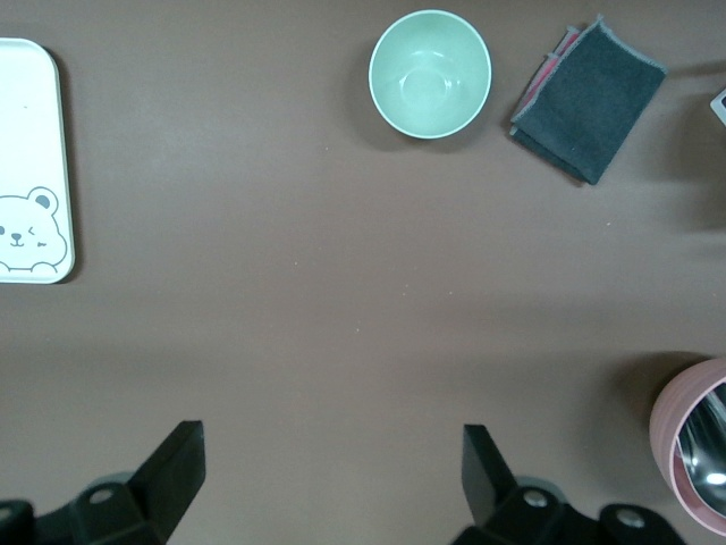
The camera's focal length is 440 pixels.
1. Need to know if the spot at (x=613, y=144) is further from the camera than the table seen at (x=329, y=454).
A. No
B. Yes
A
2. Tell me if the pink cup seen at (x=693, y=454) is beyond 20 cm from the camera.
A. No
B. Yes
B
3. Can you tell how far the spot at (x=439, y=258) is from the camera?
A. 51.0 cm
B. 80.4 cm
A
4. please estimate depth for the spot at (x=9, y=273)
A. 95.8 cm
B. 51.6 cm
B
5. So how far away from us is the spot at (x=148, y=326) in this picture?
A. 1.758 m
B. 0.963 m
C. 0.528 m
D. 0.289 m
C
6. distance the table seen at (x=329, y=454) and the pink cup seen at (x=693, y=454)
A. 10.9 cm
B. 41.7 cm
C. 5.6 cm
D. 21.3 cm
B
